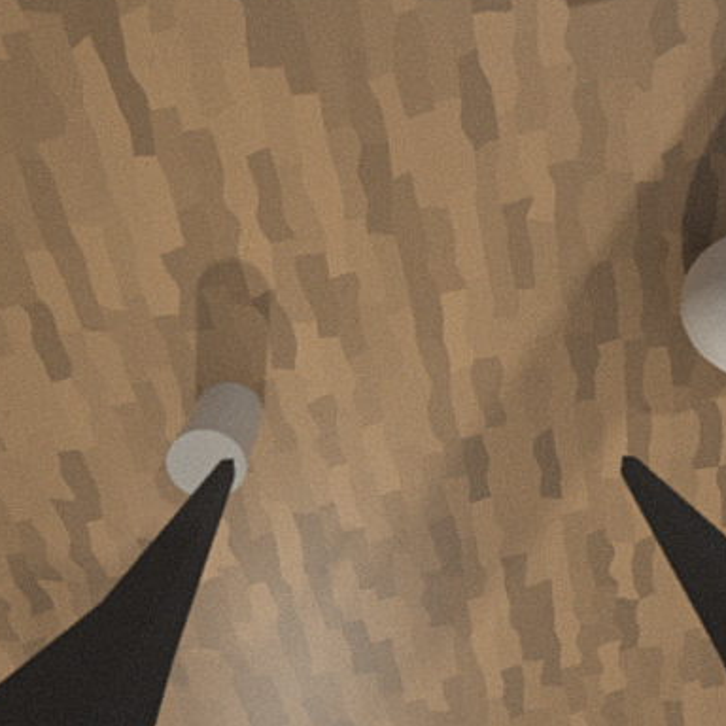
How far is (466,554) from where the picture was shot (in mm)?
345

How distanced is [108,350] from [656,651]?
1.164 ft

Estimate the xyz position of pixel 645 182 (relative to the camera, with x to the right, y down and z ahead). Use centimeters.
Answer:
(12.8, -8.2, 26.7)

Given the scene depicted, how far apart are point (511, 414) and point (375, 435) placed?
0.07 metres

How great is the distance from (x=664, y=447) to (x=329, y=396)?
0.18 m

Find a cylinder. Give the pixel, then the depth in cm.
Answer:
[216,435], 26.3 cm

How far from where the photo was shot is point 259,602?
358mm

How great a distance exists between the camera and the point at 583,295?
287 mm

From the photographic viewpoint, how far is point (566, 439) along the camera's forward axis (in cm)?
31.7

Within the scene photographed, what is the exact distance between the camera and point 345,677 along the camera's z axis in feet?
1.25

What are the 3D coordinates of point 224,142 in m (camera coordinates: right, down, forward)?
(-0.060, -0.096, 0.261)

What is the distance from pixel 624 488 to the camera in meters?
0.33

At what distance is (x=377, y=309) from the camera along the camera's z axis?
0.29 m

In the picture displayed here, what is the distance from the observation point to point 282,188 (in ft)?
0.88
